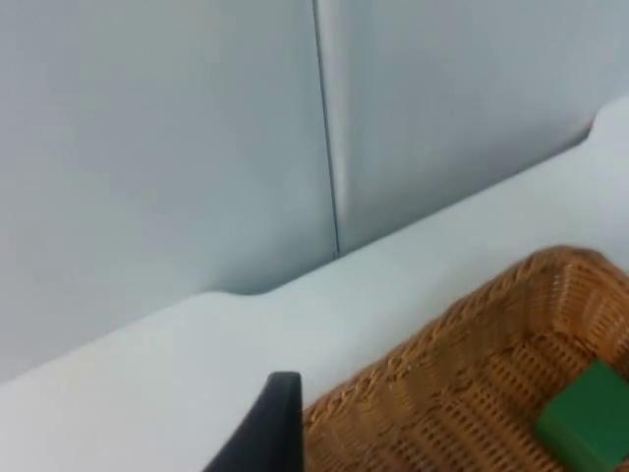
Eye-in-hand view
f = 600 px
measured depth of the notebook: Not in view
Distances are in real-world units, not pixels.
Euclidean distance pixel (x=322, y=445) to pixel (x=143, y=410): 15.0 cm
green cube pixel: (x=589, y=426)
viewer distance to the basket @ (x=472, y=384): 43.5 cm
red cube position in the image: Red cube not found
